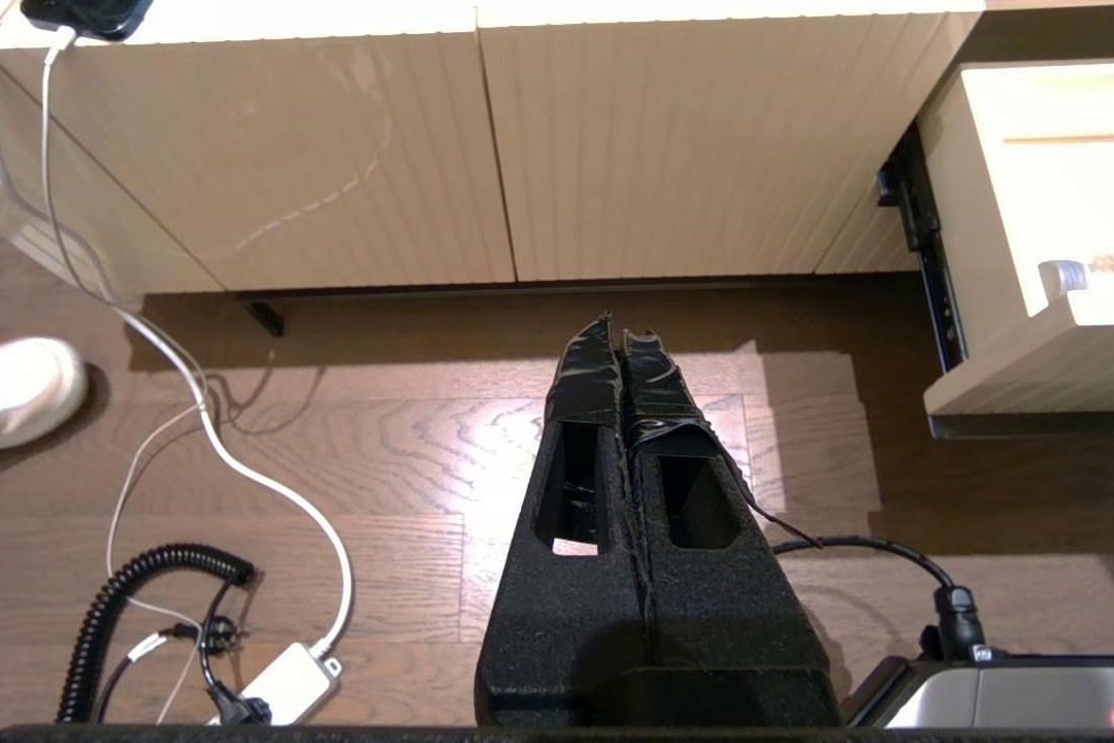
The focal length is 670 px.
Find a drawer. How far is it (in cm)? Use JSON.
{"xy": [1063, 142], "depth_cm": 50.9}
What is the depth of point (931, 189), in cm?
50.7
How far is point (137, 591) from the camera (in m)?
0.757
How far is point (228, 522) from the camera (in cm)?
77.6
